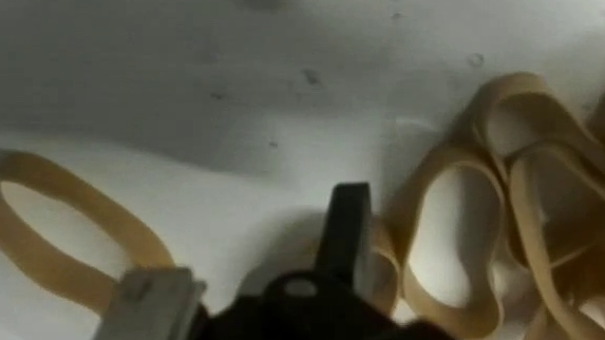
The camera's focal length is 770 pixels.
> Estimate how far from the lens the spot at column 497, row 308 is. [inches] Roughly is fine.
8
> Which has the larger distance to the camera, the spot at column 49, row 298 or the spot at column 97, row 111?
spot at column 49, row 298
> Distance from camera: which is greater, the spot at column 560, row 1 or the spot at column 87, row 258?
spot at column 87, row 258
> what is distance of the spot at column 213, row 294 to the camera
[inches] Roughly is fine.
8
